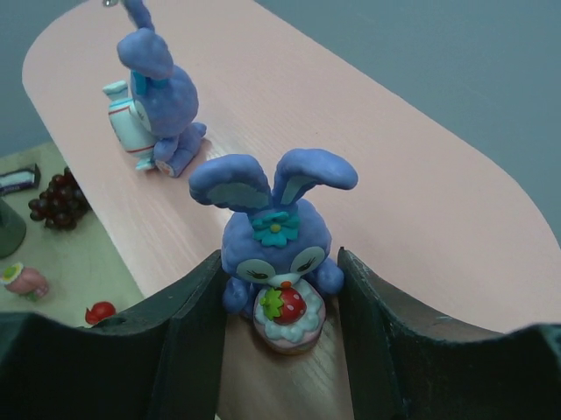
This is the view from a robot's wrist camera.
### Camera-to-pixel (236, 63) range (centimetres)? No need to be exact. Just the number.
23

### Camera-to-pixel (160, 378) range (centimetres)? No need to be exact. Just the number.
6

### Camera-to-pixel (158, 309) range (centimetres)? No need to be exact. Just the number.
8

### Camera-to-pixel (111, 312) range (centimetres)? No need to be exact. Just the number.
46

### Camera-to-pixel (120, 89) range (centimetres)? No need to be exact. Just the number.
16

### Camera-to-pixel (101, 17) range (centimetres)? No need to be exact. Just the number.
27

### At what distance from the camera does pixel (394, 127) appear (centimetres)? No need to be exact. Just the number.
20

